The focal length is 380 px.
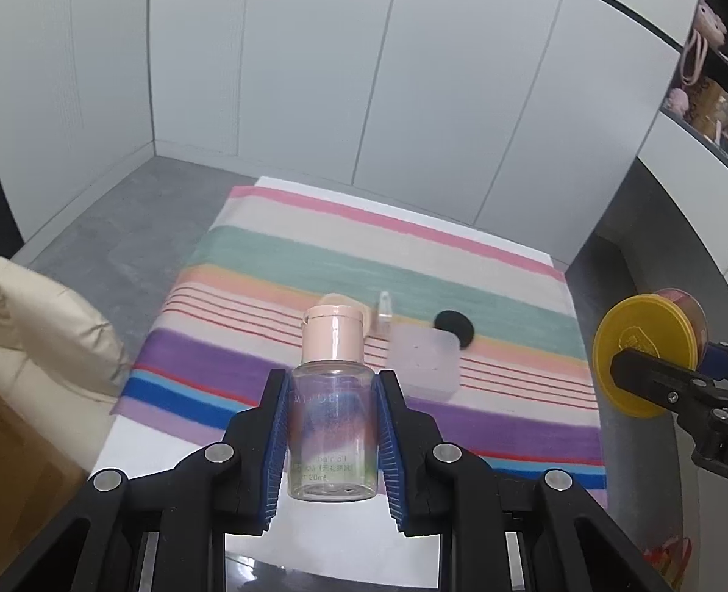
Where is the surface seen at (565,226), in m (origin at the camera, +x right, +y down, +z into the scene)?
(0.746, -0.249, 1.219)

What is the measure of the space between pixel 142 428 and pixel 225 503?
305 mm

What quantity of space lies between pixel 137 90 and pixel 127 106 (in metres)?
0.08

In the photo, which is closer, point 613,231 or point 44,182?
point 44,182

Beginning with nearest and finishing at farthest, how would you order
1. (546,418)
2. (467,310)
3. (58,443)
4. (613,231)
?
(58,443) < (546,418) < (467,310) < (613,231)

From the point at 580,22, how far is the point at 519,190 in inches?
24.56

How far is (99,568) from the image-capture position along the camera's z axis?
0.123ft

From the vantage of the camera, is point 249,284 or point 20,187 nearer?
point 249,284

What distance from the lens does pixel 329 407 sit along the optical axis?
10.4 centimetres

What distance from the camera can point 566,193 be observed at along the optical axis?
1.13 m

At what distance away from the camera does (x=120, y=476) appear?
5.9 centimetres

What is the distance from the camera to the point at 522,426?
1.283ft

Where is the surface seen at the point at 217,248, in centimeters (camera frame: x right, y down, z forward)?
(-19.5, -6.3, 47.0)

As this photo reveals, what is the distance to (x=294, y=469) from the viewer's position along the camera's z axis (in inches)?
4.11

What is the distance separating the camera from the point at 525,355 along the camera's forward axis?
0.47 metres

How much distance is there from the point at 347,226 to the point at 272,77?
858 millimetres

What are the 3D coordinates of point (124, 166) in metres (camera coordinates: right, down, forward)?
(-0.953, -0.522, 1.212)

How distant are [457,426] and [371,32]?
1.07 m

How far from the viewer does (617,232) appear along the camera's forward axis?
1.72 metres

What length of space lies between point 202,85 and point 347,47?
571 mm

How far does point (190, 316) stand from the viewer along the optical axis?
0.39 meters

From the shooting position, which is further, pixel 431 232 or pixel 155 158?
pixel 155 158

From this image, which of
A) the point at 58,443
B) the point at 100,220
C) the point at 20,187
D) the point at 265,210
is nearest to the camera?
the point at 58,443
